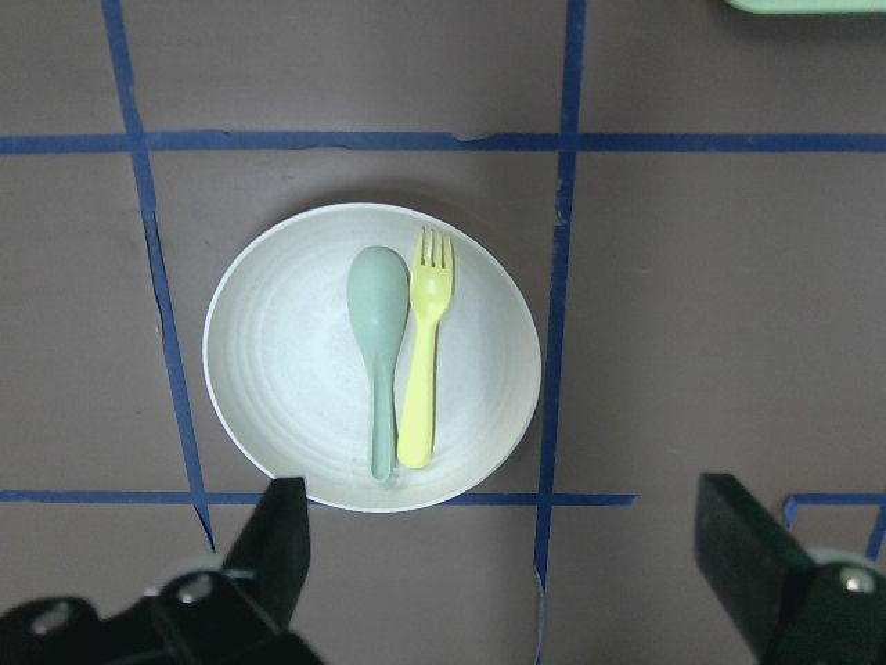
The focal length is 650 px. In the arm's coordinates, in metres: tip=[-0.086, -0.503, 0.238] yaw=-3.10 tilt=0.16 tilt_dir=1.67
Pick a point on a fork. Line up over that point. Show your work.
Fork: pixel (435, 262)
Going straight down, the gripper lands at: (478, 257)
Gap right in the picture: about -0.024 m
Gap up in the picture: about -0.003 m
Picture right, in the arm's axes = (cos(yaw), sin(yaw)) = (cos(-3.10), sin(-3.10)) = (-0.999, -0.042)
Picture up, in the arm's axes = (-sin(yaw), cos(yaw)) = (0.042, -0.999)
Move = gap right * picture right + gap up * picture up = -0.024 * (-0.999, -0.042) + (-0.003) * (0.042, -0.999) = (0.024, 0.004) m
New position = tip + move = (-0.086, -0.503) + (0.024, 0.004) = (-0.062, -0.499) m
Length of the move = sqrt(0.024^2 + 0.004^2) = 0.024 m
Lined up to begin with (within 0.02 m)? 0.024 >= 0.02, so no
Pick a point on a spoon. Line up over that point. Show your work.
Spoon: pixel (377, 277)
Going straight down, the gripper lands at: (478, 257)
Gap right in the picture: about -0.059 m
Gap up in the picture: about -0.012 m
Picture right, in the arm's axes = (cos(yaw), sin(yaw)) = (cos(-3.10), sin(-3.10)) = (-0.999, -0.042)
Picture up, in the arm's axes = (-sin(yaw), cos(yaw)) = (0.042, -0.999)
Move = gap right * picture right + gap up * picture up = -0.059 * (-0.999, -0.042) + (-0.012) * (0.042, -0.999) = (0.058, 0.014) m
New position = tip + move = (-0.086, -0.503) + (0.058, 0.014) = (-0.028, -0.489) m
Length of the move = sqrt(0.058^2 + 0.014^2) = 0.060 m
Lined up to begin with (within 0.02 m)? 0.060 >= 0.02, so no
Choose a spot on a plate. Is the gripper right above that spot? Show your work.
Plate: pixel (287, 384)
Going straight down, the gripper lands at: (478, 257)
Gap right in the picture: about -0.122 m
Gap up in the picture: about -0.084 m
Picture right, in the arm's axes = (cos(yaw), sin(yaw)) = (cos(-3.10), sin(-3.10)) = (-0.999, -0.042)
Picture up, in the arm's axes = (-sin(yaw), cos(yaw)) = (0.042, -0.999)
Move = gap right * picture right + gap up * picture up = -0.122 * (-0.999, -0.042) + (-0.084) * (0.042, -0.999) = (0.118, 0.089) m
New position = tip + move = (-0.086, -0.503) + (0.118, 0.089) = (0.032, -0.414) m
Length of the move = sqrt(0.118^2 + 0.089^2) = 0.148 m
Lined up (within 0.02 m)? 0.148 >= 0.02, so no
